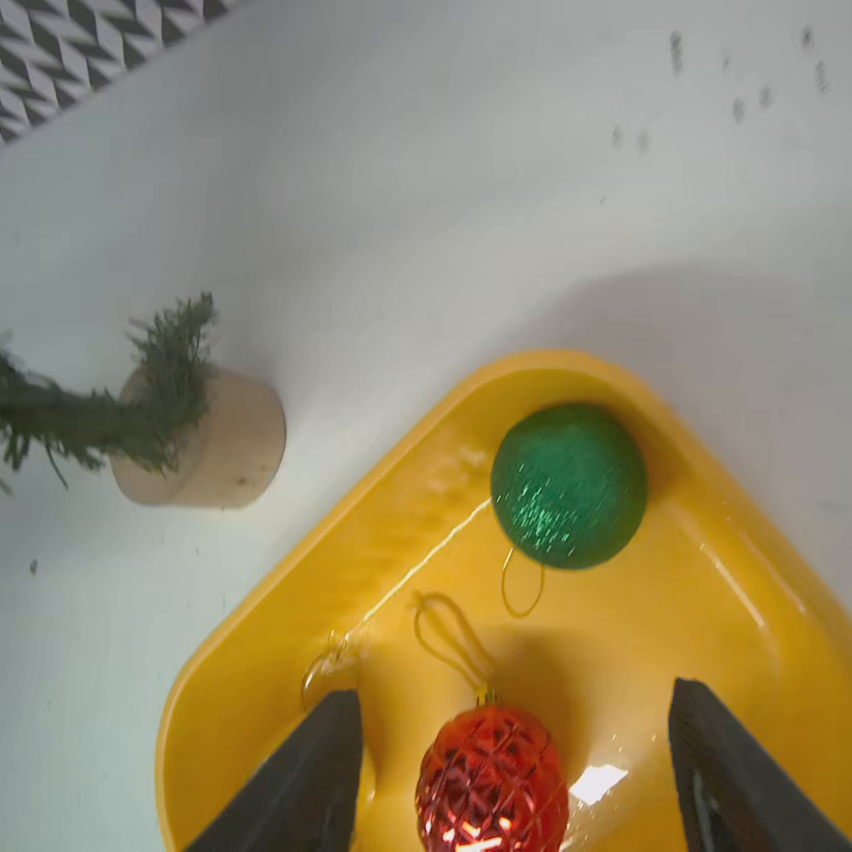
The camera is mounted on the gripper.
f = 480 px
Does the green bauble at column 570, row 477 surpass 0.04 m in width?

Yes

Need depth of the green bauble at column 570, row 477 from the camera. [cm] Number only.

15.7

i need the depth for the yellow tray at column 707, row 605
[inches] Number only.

7.2

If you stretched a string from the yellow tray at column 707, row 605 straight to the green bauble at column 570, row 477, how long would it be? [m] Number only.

0.079

